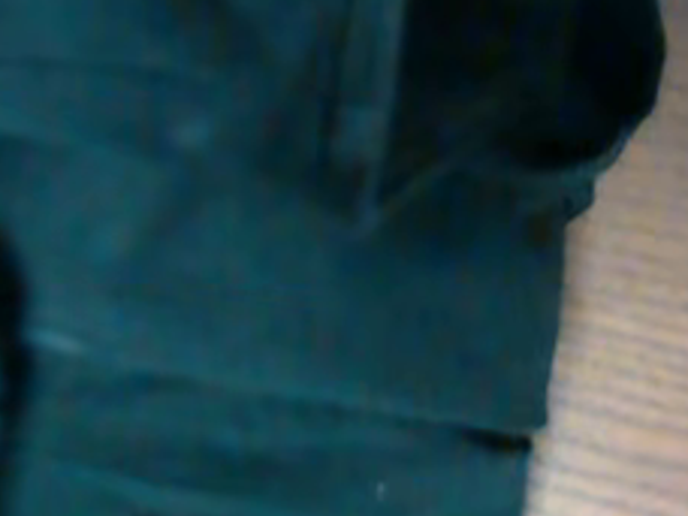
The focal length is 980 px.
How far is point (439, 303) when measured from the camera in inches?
7.63

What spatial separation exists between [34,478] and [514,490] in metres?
0.096

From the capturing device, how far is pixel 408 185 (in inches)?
7.48

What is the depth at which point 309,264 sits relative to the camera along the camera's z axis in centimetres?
19.2

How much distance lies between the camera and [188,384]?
0.195m

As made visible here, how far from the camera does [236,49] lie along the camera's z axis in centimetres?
18.4

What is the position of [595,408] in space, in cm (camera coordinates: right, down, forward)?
(4.5, 2.8, 20.0)

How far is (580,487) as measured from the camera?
20.2cm

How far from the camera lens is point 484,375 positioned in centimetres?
19.5

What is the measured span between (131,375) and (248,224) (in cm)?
3.9

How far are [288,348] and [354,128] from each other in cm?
4.4

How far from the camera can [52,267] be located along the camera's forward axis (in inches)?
7.58

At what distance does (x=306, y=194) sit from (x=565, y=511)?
79mm

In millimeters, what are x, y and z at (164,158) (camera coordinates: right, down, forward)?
(-35, -20, 189)

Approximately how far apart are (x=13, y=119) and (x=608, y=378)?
124 mm

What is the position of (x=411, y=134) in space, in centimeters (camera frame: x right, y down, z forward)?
(1.1, -2.3, 18.7)

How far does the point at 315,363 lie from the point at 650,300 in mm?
62

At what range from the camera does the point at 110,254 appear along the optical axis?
192 millimetres
